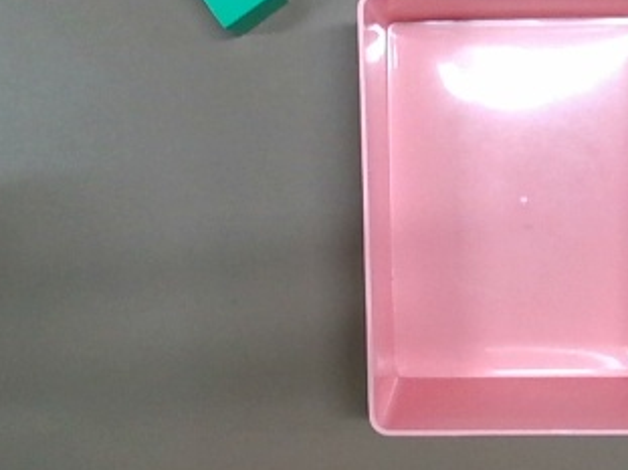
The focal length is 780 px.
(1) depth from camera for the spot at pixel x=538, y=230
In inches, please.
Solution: approx. 24.9 inches
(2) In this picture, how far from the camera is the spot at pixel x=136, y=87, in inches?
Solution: approx. 26.8 inches
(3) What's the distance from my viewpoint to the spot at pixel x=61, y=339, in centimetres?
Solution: approx. 73.0 centimetres
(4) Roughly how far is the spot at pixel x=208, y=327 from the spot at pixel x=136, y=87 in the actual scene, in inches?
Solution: approx. 8.4 inches
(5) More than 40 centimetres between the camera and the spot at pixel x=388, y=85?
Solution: yes
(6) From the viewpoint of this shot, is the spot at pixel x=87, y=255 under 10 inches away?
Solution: no
